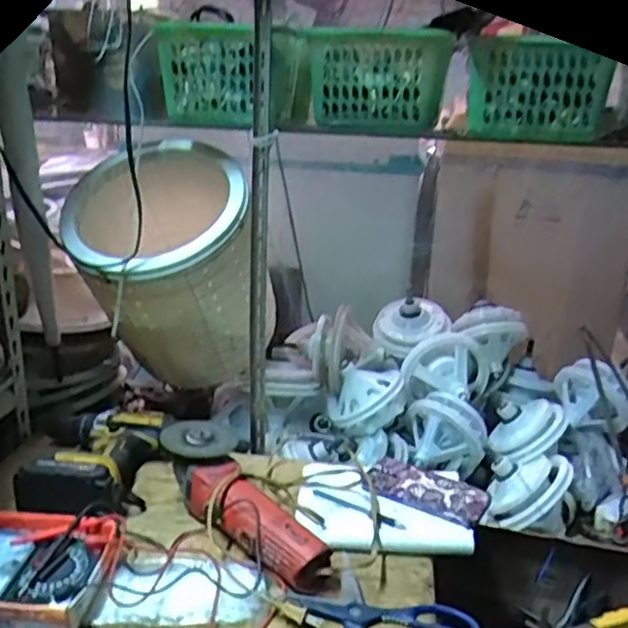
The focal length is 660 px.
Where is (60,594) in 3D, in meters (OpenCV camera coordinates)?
(-0.244, 0.270, 0.632)

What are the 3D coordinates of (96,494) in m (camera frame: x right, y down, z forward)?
(-0.256, 0.213, 0.773)

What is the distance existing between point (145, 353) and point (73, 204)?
0.849ft

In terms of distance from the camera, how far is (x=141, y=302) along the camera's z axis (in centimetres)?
96.2

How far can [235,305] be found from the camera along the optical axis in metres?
1.02

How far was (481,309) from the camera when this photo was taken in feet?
3.97

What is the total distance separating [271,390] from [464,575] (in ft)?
1.42

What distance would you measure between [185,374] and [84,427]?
21.4 centimetres

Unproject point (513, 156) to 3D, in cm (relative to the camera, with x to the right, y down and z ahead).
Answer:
(40.0, -31.6, 131.8)

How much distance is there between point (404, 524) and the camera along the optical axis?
805mm

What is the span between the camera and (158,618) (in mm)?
662

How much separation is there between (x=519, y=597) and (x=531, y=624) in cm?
7.6

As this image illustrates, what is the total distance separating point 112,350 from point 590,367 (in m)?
0.86

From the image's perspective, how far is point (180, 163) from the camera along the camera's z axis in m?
1.06

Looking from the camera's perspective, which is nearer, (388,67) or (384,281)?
(388,67)

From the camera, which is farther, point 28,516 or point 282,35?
point 282,35

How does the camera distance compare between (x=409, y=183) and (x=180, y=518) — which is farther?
(x=409, y=183)

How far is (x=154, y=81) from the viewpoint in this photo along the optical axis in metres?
0.95

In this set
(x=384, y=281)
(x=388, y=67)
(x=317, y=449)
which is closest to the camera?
(x=388, y=67)

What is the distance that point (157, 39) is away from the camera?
90.6 centimetres

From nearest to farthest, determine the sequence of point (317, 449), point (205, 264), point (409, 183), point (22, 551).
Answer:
1. point (22, 551)
2. point (205, 264)
3. point (317, 449)
4. point (409, 183)

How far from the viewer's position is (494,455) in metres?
1.10

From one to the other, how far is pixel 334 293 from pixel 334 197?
265mm
